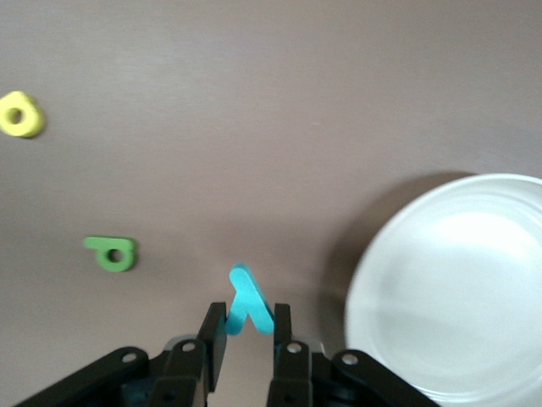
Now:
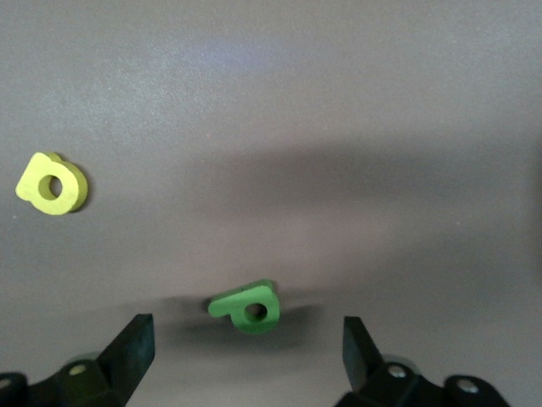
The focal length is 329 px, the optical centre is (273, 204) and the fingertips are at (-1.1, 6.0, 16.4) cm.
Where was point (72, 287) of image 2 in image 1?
out of view
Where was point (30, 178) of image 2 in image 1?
[3, 105]
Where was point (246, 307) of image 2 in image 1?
[109, 249]
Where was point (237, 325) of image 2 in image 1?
[99, 258]
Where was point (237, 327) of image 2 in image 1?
[98, 260]
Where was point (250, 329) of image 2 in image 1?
[106, 265]
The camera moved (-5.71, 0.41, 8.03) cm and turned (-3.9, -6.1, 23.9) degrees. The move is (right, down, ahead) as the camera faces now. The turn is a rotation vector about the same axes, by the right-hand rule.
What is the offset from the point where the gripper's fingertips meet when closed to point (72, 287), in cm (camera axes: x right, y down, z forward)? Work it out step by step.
Match in image 1: out of view, so can't triangulate
Depth by eye ≈ 16.3 cm
Right of the camera ≈ -10.1 cm
Down from the camera ≈ 4.2 cm
Offset = (right, down, depth) - fingertips = (-10.1, 4.2, 16.3) - (-1.1, 6.0, 16.4) = (-9.0, -1.8, -0.1) cm
Between the fingers? no
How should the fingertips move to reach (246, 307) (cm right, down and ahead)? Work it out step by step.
Match in image 1: (109, 249)
Lens distortion: small
Without the rotation = (109, 249) rotated by (3.9, 6.1, -23.9) degrees = (177, 278)
Disparity in x = 177 - 246 = -69 px
Pixels from centre = 177 - 273 = -96 px
Depth = (focal length × move right - pixels from centre × move ahead) / disparity = (329 × (-5.71) - (-96) × 8.03) / (-69) = (-1878.59 - (-770.88)) / (-69) = -1107.71 / (-69) = 16.1 cm
Right of the camera = (x - centre x) × depth / focal length = (246 - 273) × 16.1 / 329 = -1.3 cm
Down from the camera = (y - centre y) × depth / focal length = (307 - 204) × 16.1 / 329 = 5.0 cm
Offset = (right, down, depth) - fingertips = (-1.3, 5.0, 16.1) - (-1.1, 6.0, 16.4) = (-0.2, -1.0, -0.3) cm
Between the fingers? yes
